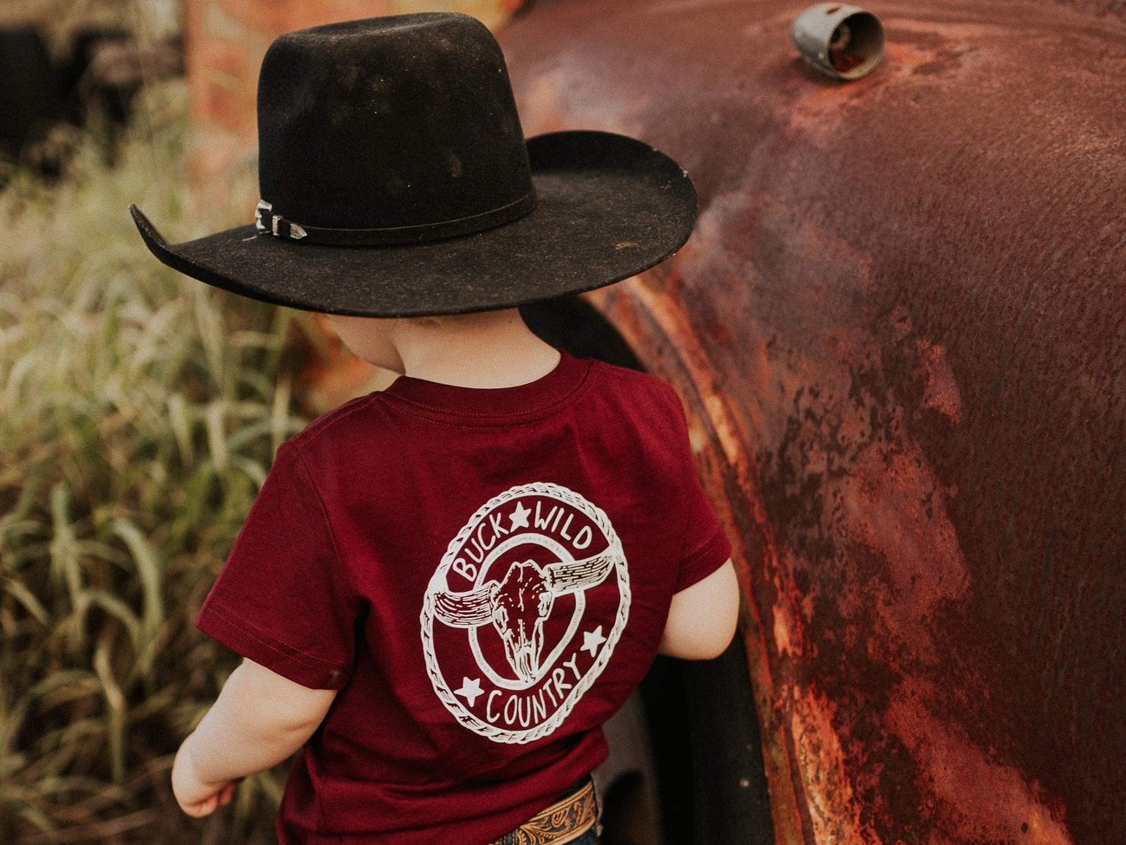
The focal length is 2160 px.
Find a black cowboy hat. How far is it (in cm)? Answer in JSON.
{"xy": [430, 183], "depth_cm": 117.0}
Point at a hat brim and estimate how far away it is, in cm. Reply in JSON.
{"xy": [487, 268], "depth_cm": 116.1}
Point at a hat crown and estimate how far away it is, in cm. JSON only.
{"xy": [391, 130], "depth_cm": 115.9}
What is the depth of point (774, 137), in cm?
125.5
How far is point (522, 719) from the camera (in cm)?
122.6
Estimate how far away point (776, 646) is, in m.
1.22
